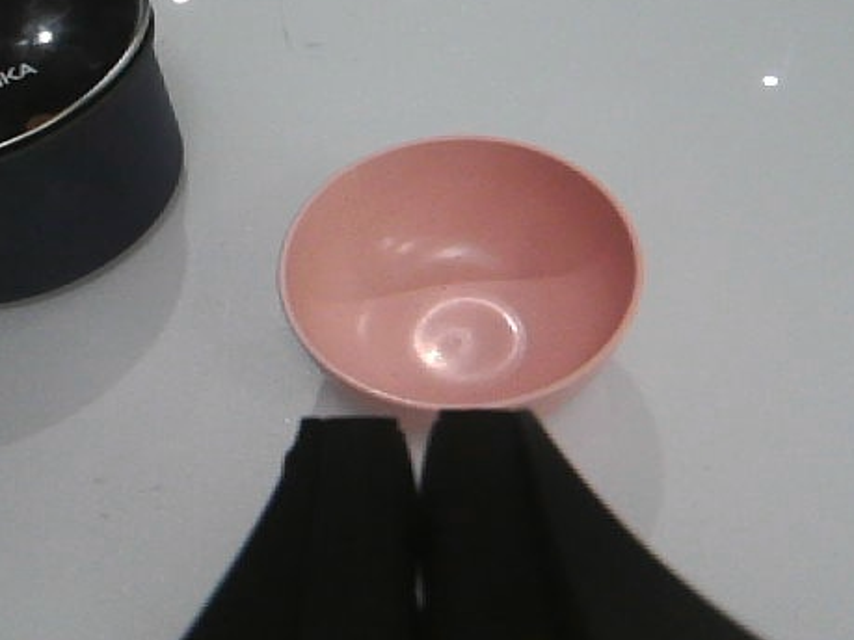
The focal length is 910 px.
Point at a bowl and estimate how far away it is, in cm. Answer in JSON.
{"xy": [462, 272], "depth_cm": 40.8}
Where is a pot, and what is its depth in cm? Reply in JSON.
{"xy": [49, 116], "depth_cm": 40.0}
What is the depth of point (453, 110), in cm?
50.2
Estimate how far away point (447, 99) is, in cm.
50.9
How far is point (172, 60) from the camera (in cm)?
55.4
